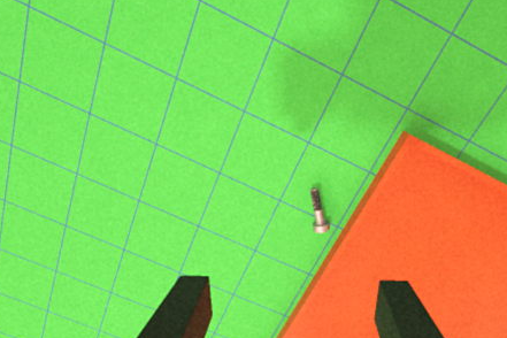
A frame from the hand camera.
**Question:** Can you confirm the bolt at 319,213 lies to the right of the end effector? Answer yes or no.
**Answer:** Yes.

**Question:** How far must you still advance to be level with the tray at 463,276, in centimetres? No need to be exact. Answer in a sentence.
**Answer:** Along where the gripper points, the separation between its tips and the tray at 463,276 is 12 cm.

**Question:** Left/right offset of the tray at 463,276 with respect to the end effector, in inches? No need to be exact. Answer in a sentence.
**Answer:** The left/right displacement of the tray at 463,276 relative to the tool tip is 5 in right.

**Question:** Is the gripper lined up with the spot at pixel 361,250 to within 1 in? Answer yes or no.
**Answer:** No.

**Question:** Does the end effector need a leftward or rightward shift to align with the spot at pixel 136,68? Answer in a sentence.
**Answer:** Horizontally, the spot at pixel 136,68 is offset from the gripper to the left.

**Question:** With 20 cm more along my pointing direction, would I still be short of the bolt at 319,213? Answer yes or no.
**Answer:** No.

